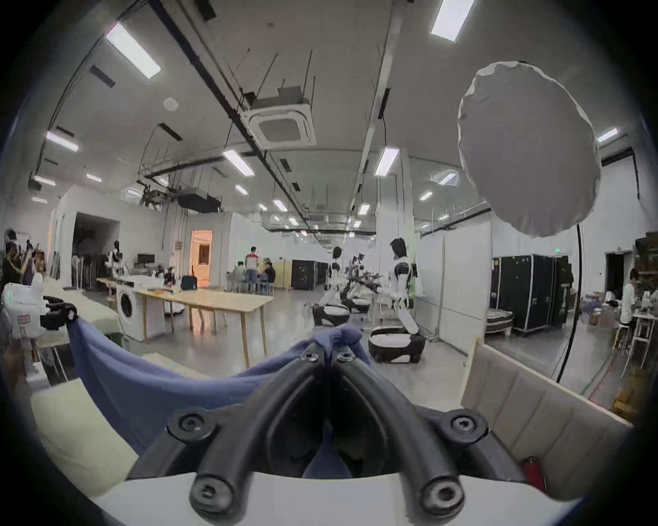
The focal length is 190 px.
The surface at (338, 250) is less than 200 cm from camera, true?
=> No
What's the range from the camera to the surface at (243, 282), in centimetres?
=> About 622.5 cm
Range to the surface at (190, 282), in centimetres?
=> About 219.1 cm
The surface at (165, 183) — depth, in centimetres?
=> About 525.8 cm
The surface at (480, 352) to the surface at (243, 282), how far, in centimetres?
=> About 663.8 cm
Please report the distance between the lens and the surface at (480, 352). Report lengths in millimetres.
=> About 653 mm
